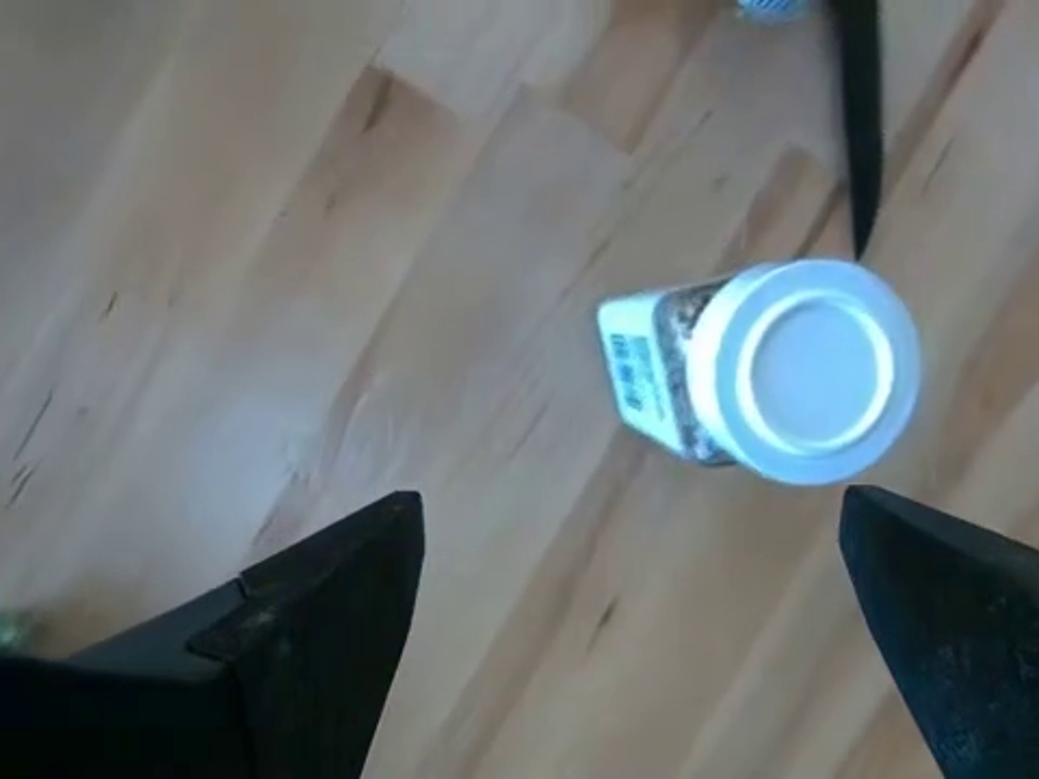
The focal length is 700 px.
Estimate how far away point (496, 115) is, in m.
0.23
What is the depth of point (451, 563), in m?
0.24
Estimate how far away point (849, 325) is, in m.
0.14
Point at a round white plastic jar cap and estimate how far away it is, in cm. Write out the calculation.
Location: (801, 360)
Opposite edges: (687, 372), (921, 372)
Apparent span = 921 - 687 = 234 px
Physical span: about 4.7 cm
Depth = focal length * physical span / apparent span = 700 * 4.7 / 234 = 14.1 cm
